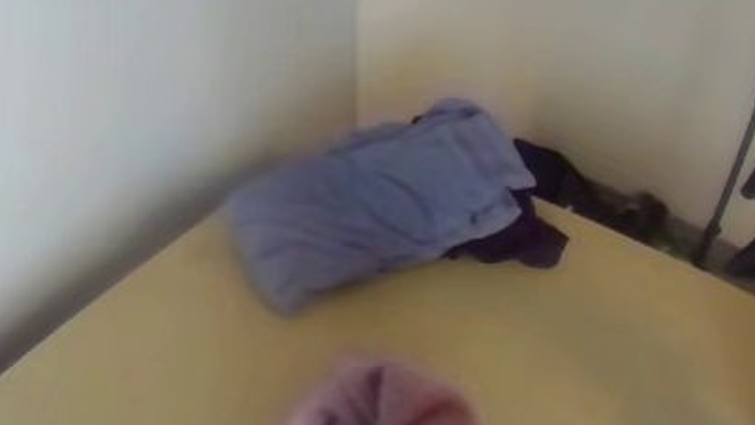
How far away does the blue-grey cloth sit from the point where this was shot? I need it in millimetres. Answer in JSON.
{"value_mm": 656}
